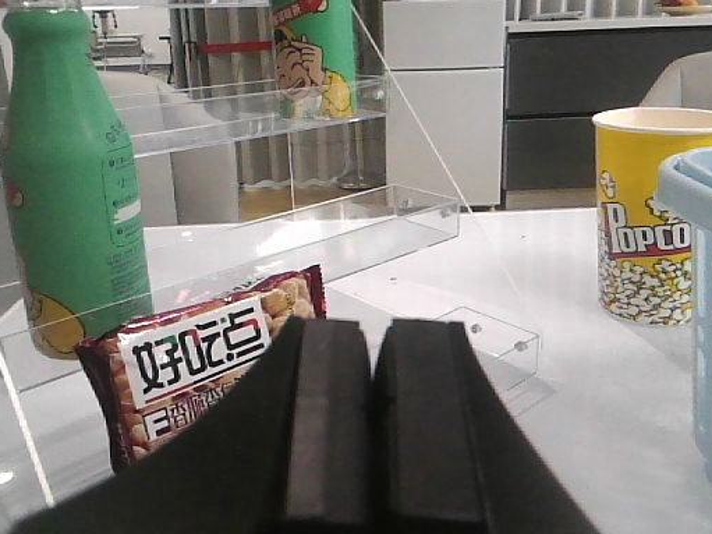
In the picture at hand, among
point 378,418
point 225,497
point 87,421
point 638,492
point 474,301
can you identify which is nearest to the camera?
point 225,497

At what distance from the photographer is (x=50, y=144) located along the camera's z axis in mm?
342

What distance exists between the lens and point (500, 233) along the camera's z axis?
33.82 inches

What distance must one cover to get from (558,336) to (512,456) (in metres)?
0.54

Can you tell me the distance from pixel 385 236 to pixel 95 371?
0.759ft

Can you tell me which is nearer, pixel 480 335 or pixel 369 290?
pixel 480 335

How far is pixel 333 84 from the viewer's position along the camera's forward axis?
528 mm

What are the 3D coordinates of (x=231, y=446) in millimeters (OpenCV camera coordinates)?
(-14, 20, 79)

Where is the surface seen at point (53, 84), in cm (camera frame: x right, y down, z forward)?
(-15.0, -9.1, 34.0)

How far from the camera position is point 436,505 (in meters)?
0.07

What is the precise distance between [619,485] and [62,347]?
0.33 metres

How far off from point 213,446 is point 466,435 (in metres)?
0.03

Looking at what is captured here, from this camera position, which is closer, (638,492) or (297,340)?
(297,340)

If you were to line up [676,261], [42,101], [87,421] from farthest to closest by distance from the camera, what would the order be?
[676,261] > [87,421] > [42,101]

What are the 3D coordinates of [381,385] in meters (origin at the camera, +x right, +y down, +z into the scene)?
(0.004, 0.017, 0.100)

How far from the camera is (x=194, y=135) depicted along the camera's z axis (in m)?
0.47

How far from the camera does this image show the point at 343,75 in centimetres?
53.7

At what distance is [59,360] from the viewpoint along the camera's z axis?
0.37 m

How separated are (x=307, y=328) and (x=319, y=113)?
0.44m

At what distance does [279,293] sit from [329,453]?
1.049 feet

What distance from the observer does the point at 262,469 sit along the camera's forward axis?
75mm

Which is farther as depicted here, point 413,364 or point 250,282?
point 250,282

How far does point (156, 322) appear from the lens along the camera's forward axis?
1.174 feet
